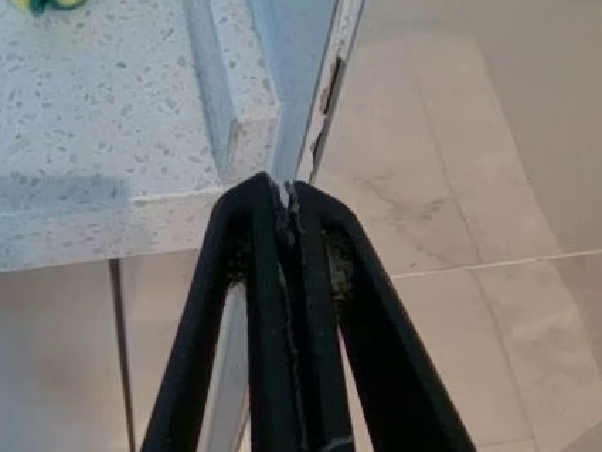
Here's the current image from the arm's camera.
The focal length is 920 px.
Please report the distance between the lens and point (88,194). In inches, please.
12.2 inches

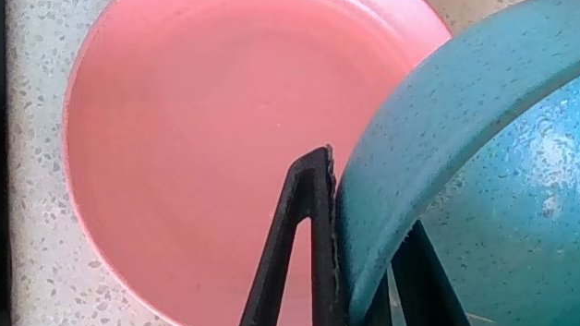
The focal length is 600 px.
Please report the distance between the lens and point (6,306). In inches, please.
10.9 inches

